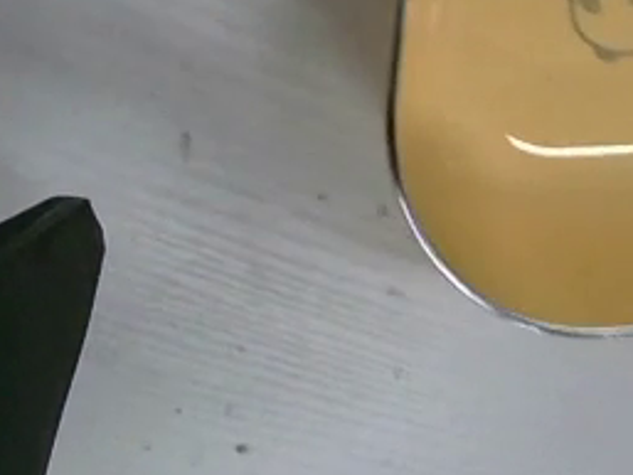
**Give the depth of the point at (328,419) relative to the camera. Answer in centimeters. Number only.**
22.3

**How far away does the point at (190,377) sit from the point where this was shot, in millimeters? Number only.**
211

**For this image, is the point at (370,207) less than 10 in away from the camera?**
Yes

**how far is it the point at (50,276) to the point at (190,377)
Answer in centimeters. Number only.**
7.7

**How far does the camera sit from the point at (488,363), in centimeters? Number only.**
22.6

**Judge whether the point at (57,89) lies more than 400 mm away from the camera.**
No

